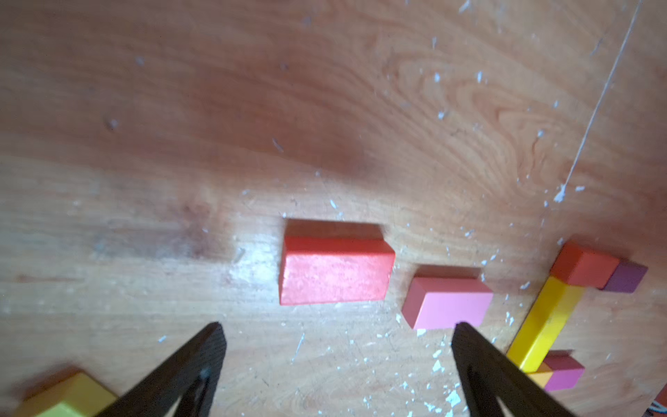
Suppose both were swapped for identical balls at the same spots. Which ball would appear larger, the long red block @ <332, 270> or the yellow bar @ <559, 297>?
the long red block
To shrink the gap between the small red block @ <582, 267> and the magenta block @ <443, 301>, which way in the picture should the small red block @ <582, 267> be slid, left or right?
left
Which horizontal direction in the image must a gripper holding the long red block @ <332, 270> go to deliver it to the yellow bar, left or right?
right
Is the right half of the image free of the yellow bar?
no
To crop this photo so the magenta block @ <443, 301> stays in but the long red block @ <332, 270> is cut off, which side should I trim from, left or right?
left
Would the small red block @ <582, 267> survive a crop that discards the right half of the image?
no
